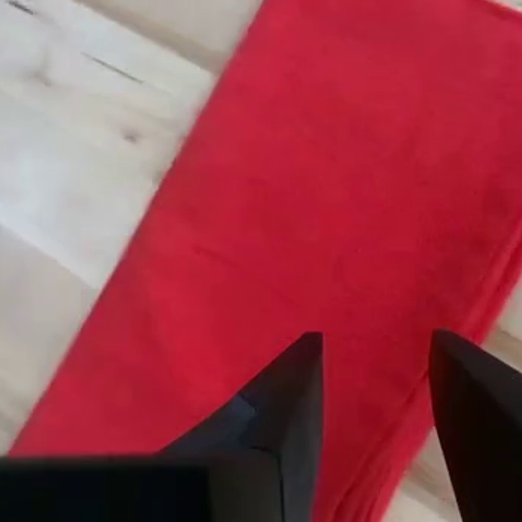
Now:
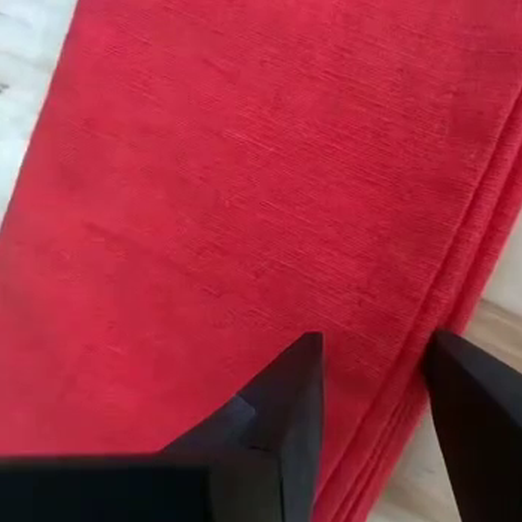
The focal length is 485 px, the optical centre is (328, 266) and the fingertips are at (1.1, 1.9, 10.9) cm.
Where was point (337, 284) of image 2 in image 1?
[393, 307]
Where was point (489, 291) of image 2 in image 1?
[504, 322]
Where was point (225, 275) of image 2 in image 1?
[307, 296]
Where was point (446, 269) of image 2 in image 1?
[475, 300]
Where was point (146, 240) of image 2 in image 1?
[246, 264]
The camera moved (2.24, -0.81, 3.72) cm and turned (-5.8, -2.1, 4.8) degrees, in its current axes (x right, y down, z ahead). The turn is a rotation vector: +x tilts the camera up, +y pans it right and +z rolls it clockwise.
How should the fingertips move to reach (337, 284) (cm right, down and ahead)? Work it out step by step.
In image 1: (393, 307)
Lens distortion: small
Without the rotation = (393, 307) rotated by (5.8, 2.1, -4.8) degrees = (412, 252)
Disparity in x = 412 - 337 = 75 px
Pixels from centre = 412 - 328 = 84 px
Depth = (focal length · move right - pixels from centre · move ahead) / disparity = (485 · 2.24 - 84 · 3.72) / 75 = (1086.4 - 312.48) / 75 = 773.92 / 75 = 10.3 cm
Right of the camera = (x - centre x) · depth / focal length = (337 - 328) · 10.3 / 485 = 0.2 cm
Down from the camera = (y - centre y) · depth / focal length = (284 - 266) · 10.3 / 485 = 0.4 cm
From the fingertips = (right, down, depth) - fingertips = (0.2, 0.4, 10.3) - (1.1, 1.9, 10.9) = (-0.9, -1.5, -0.6) cm
Is that point where the fingertips would close? maybe
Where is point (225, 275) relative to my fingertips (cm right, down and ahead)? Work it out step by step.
In image 1: (307, 296)
Lens distortion: small
Without the rotation = (307, 296) rotated by (5.8, 2.1, -4.8) degrees = (325, 248)
Disparity in x = 325 - 225 = 100 px
Pixels from centre = 325 - 328 = -3 px
Depth = (focal length · move right - pixels from centre · move ahead) / disparity = (485 · 2.24 - (-3) · 3.72) / 100 = (1086.4 - (-11.16)) / 100 = 1097.56 / 100 = 11.0 cm
Right of the camera = (x - centre x) · depth / focal length = (225 - 328) · 11.0 / 485 = -2.3 cm
Down from the camera = (y - centre y) · depth / focal length = (275 - 266) · 11.0 / 485 = 0.2 cm
From the fingertips = (right, down, depth) - fingertips = (-2.3, 0.2, 11.0) - (1.1, 1.9, 10.9) = (-3.4, -1.7, 0.1) cm
Is that point where the fingertips would close? maybe
